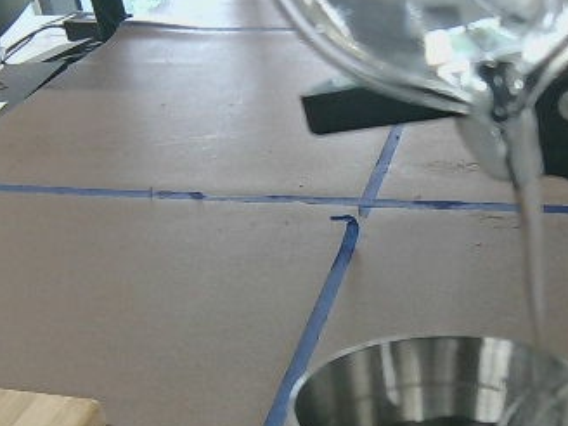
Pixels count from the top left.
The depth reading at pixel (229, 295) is 52.0 centimetres.
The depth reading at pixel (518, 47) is 11.4 centimetres.
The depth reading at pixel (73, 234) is 61.6 centimetres.
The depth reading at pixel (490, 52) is 11.5 centimetres.
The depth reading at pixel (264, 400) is 43.1 centimetres.
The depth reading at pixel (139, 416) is 43.4 centimetres.
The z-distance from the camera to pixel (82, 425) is 41.2 centimetres.
